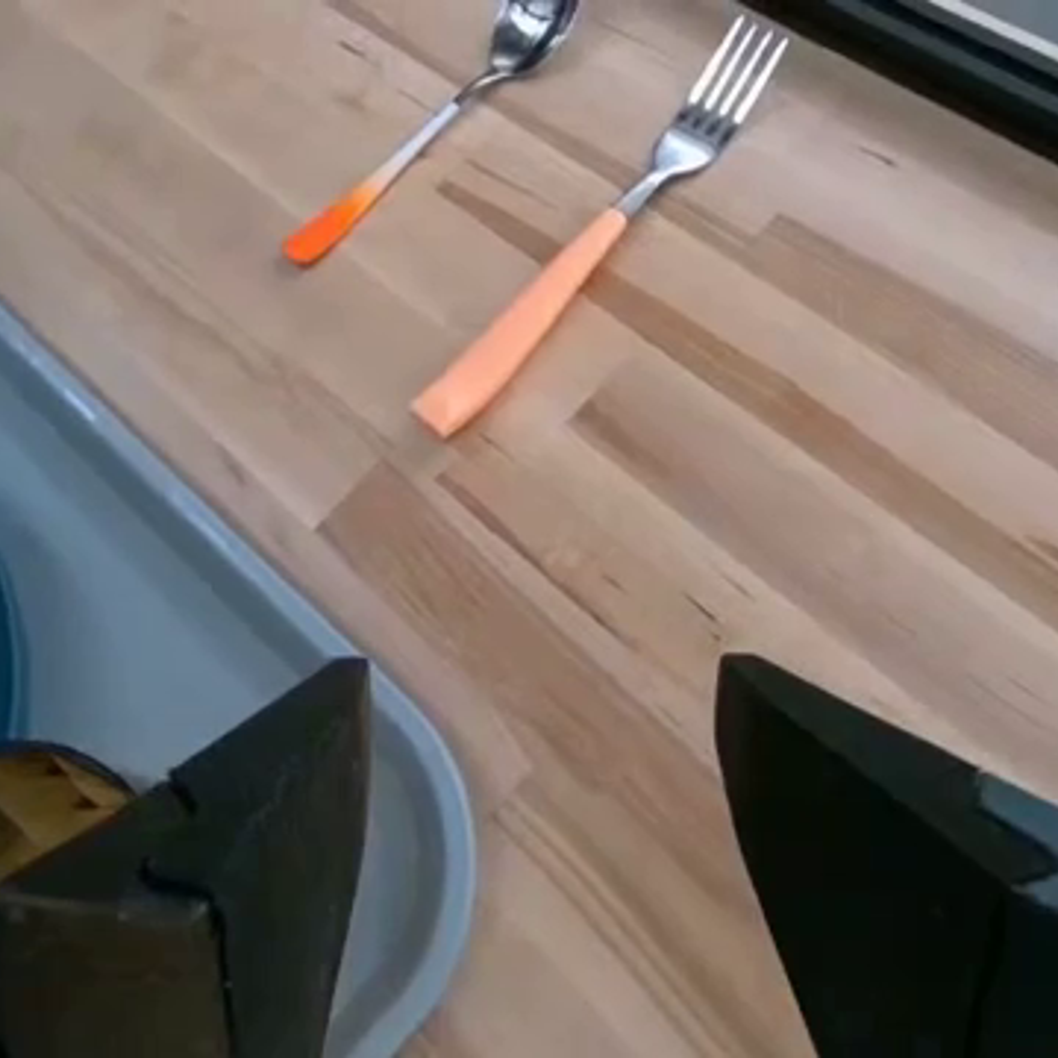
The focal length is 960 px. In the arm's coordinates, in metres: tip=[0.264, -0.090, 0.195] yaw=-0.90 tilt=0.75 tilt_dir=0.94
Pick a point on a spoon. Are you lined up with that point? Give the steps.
Spoon: at (521, 48)
Where the gripper would land if lowered vertically: (661, 822)
Offset right in the image ≈ -0.034 m
Offset up in the image ≈ 0.306 m
Image right, in the arm's axes = (cos(yaw), sin(yaw)) = (cos(-0.90), sin(-0.90)) = (0.622, -0.783)
Image up, in the arm's axes = (-sin(yaw), cos(yaw)) = (0.783, 0.622)
Move = offset right * image right + offset up * image up = -0.034 * (0.622, -0.783) + 0.306 * (0.783, 0.622) = (0.218, 0.217) m
Target = tip + move = (0.264, -0.090) + (0.218, 0.217) = (0.482, 0.127) m
Length of the move = sqrt(0.218^2 + 0.217^2) = 0.308 m
Lined up (within 0.02 m)? 0.308 >= 0.02, so no
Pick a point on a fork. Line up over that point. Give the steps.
Fork: at (745, 63)
Where the gripper would land if lowered vertically: (661, 822)
Offset right in the image ≈ 0.054 m
Offset up in the image ≈ 0.289 m
Image right, in the arm's axes = (cos(yaw), sin(yaw)) = (cos(-0.90), sin(-0.90)) = (0.622, -0.783)
Image up, in the arm's axes = (-sin(yaw), cos(yaw)) = (0.783, 0.622)
Move = offset right * image right + offset up * image up = 0.054 * (0.622, -0.783) + 0.289 * (0.783, 0.622) = (0.260, 0.137) m
Target = tip + move = (0.264, -0.090) + (0.260, 0.137) = (0.524, 0.047) m
Length of the move = sqrt(0.260^2 + 0.137^2) = 0.294 m
Lined up before the move (within 0.02 m)? 0.294 >= 0.02, so no
